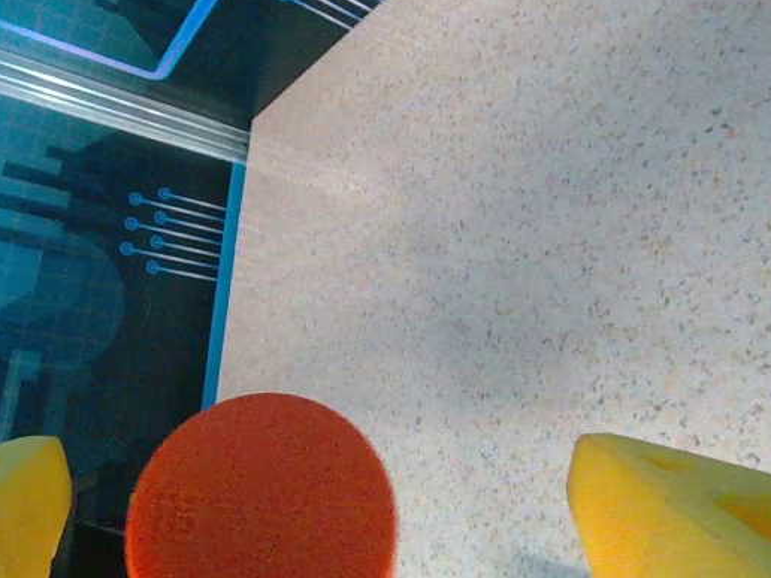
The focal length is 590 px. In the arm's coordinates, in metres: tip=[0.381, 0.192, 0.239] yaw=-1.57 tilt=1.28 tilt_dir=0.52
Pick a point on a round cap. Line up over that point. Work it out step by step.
Round cap: at (262, 501)
Going straight down, the gripper lands: right of the image
Error right in the image ≈ -0.021 m
Error up in the image ≈ -0.003 m
Image right, in the arm's axes = (cos(yaw), sin(yaw)) = (cos(-1.57), sin(-1.57)) = (0.001, -1.000)
Image up, in the arm's axes = (-sin(yaw), cos(yaw)) = (1.000, 0.001)
Move = error right × image right + error up × image up = -0.021 × (0.001, -1.000) + (-0.003) × (1.000, 0.001) = (-0.003, 0.021) m
Goal = tip + move = (0.381, 0.192) + (-0.003, 0.021) = (0.378, 0.213) m
Distance to move = √((-0.003)² + 0.021²) = 0.021 m
Lined up before moving (within 0.02 m)? 0.021 ≥ 0.02, so no
